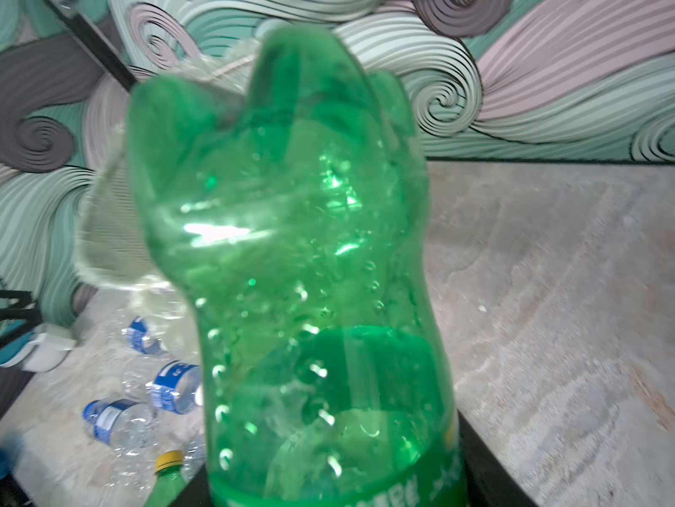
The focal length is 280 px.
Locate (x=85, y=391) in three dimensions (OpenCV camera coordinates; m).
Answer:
(-0.455, 0.232, 0.525)

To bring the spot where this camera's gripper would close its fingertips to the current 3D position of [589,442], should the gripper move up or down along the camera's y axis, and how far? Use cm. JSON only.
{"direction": "down", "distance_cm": 12.9}

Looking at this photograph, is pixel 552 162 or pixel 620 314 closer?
pixel 620 314

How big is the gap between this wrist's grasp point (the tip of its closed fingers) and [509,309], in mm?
352

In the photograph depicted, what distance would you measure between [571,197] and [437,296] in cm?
24.5

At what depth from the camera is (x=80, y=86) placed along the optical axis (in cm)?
65.9

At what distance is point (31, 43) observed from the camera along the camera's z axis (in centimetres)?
58.8

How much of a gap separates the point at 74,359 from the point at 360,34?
771 millimetres

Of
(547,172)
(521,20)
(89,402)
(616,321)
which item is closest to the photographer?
(616,321)

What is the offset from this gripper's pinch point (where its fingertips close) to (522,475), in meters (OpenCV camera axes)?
(0.186, 0.161, 0.191)

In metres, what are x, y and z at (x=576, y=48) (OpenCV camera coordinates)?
(0.306, -0.245, 0.355)

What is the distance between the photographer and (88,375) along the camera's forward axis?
1.774ft

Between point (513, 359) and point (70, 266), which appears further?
point (70, 266)

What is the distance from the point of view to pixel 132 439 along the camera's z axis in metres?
0.44

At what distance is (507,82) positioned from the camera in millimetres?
414

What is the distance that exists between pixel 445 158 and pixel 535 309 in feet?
1.00

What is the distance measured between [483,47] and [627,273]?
13.20 inches

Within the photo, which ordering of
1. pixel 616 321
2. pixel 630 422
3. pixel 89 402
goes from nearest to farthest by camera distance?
pixel 630 422 → pixel 616 321 → pixel 89 402

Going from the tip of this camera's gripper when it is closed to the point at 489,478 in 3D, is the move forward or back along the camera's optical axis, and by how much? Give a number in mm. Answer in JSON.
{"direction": "back", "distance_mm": 33}

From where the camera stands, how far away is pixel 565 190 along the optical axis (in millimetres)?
424

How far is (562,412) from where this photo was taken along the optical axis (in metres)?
0.30

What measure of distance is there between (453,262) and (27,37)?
3.002ft

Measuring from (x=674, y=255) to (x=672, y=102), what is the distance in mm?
189

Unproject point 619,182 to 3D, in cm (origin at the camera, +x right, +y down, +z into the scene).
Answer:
(41.2, -9.7, 40.4)

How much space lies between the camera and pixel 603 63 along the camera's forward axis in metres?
0.36

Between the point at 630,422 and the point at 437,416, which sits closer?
the point at 437,416

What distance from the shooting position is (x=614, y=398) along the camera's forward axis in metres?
0.29
